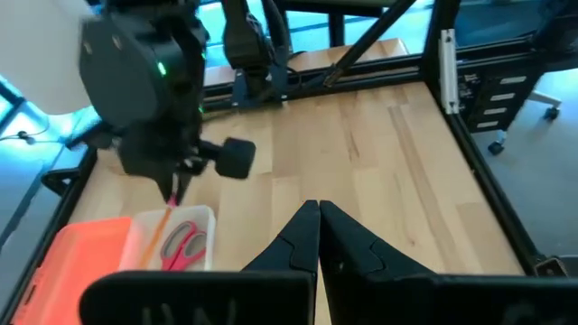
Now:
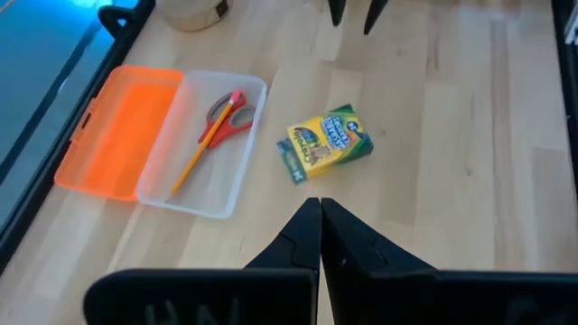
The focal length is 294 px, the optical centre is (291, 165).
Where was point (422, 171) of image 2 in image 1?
hidden
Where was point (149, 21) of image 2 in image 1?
[94, 173]
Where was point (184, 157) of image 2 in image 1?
hidden
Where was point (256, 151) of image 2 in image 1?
hidden
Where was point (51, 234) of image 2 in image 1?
out of view
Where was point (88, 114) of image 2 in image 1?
[33, 286]
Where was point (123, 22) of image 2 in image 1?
[68, 180]
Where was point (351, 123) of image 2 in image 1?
hidden
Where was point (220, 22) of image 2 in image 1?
hidden
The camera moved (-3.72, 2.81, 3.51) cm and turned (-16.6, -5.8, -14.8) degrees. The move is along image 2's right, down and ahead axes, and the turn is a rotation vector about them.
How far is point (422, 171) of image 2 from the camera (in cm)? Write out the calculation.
Same point in image 1: hidden, so can't triangulate
Estimated depth ~ 39.2 cm
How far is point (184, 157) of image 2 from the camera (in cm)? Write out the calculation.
Same point in image 1: hidden, so can't triangulate
Estimated depth ~ 43.3 cm
